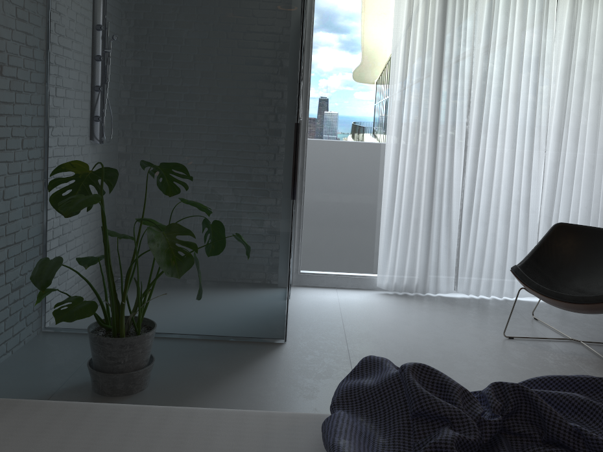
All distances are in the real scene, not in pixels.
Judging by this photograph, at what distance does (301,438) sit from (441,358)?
190 cm

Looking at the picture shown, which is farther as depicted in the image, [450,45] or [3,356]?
[450,45]

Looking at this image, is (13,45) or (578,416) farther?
(13,45)

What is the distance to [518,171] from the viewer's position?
435 centimetres

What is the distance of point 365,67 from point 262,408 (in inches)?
108

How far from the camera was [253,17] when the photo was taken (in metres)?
3.07

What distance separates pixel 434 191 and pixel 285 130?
1.63 metres

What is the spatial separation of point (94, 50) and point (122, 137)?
0.50 meters

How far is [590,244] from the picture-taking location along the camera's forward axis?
3.84 m

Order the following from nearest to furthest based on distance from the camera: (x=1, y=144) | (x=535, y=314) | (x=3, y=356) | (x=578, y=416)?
1. (x=578, y=416)
2. (x=1, y=144)
3. (x=3, y=356)
4. (x=535, y=314)

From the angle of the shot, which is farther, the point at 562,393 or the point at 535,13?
the point at 535,13

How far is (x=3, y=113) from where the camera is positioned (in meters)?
2.73

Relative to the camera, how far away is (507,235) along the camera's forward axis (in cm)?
438

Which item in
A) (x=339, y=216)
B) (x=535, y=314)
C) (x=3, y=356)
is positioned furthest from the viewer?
(x=339, y=216)

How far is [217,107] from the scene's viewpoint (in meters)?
3.16

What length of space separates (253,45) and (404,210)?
6.25ft

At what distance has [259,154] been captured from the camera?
3202 mm

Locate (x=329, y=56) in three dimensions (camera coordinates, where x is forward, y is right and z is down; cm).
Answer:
(432, 21, -131)

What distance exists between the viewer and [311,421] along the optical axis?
1.64 metres

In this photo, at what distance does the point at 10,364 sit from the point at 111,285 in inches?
33.0

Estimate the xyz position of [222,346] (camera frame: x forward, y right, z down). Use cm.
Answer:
(329, -44, 67)

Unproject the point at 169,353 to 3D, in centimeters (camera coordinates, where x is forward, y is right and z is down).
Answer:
(316, -71, 68)

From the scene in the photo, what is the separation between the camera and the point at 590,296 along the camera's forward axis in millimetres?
3226
